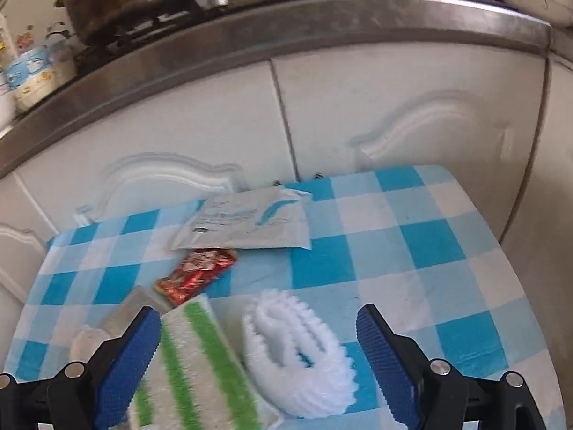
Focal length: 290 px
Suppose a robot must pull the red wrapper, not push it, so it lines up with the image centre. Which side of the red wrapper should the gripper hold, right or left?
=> right
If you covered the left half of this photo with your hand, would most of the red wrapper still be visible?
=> no
